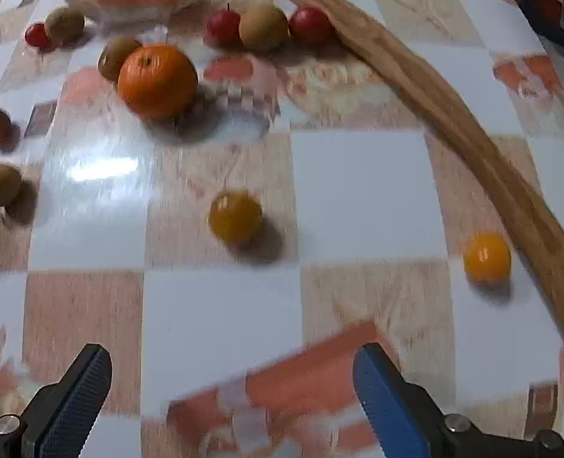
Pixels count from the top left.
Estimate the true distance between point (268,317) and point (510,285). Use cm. Approximately 11.2 cm.
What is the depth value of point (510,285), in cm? Depth: 14.4 cm.
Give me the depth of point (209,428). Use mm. That's 128 mm.
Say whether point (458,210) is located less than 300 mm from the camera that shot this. yes
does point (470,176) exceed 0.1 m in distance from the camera yes
